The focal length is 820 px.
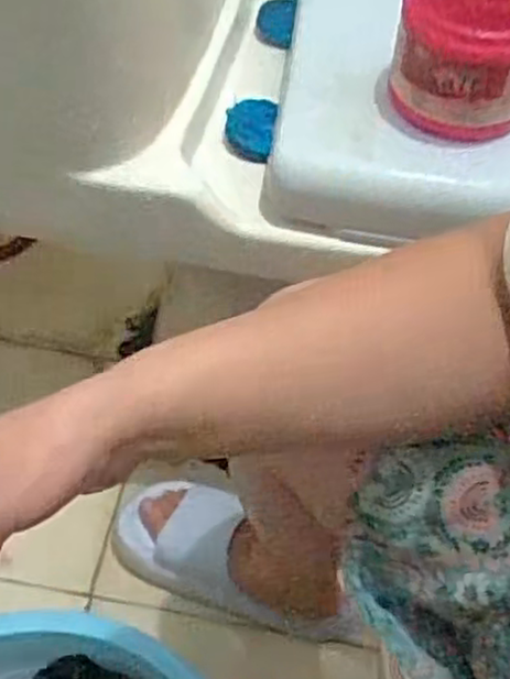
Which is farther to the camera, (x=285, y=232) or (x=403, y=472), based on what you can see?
(x=285, y=232)

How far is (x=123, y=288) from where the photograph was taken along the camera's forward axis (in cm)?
101.2

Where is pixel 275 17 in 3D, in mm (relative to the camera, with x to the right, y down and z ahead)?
(19, -288, 761)

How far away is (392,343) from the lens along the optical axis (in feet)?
1.296

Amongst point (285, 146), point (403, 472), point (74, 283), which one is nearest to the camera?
point (403, 472)

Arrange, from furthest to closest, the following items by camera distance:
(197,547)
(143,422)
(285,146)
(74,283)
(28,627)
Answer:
(74,283)
(197,547)
(28,627)
(285,146)
(143,422)

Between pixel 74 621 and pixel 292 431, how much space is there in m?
0.350

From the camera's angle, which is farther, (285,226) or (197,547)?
(197,547)

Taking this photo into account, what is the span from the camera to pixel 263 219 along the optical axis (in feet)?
1.984

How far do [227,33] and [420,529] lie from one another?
461mm

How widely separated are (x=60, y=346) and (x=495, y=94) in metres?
0.644

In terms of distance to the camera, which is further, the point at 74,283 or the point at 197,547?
the point at 74,283

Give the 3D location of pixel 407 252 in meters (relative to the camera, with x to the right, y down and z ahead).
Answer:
(0.074, -0.042, 0.404)

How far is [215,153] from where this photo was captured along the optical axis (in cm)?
64.1

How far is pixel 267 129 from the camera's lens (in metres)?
0.651

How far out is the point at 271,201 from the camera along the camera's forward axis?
23.60 inches

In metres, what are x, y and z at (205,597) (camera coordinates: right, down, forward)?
(-0.050, 0.259, 0.809)

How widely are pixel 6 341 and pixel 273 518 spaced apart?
455 millimetres

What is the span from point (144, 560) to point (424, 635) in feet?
1.325

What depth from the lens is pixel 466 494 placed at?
1.420 ft

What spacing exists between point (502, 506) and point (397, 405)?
89 mm

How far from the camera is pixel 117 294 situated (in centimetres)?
100.9

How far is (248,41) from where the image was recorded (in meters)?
0.736
